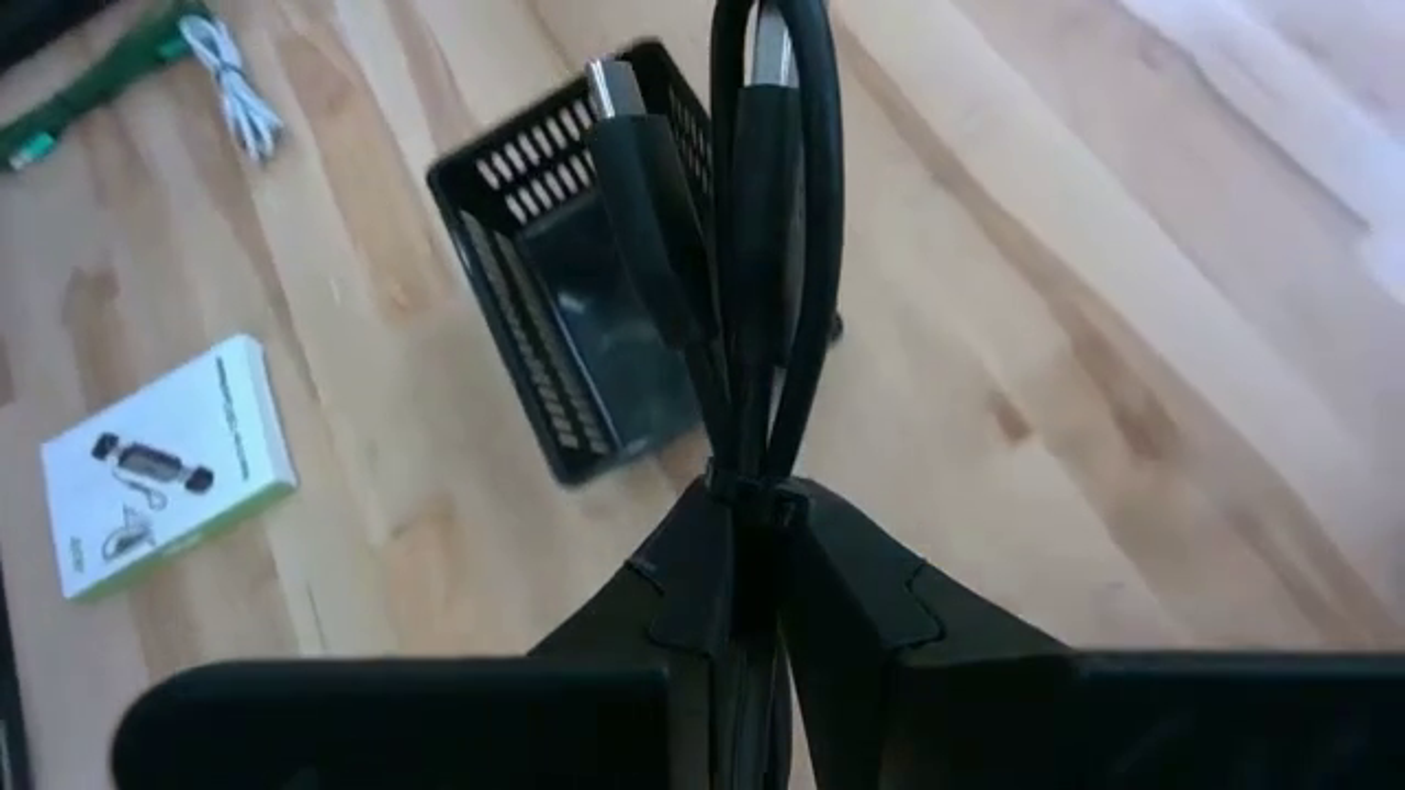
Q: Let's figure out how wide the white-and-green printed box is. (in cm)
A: 11.8 cm
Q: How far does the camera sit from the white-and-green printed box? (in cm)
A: 32.9 cm
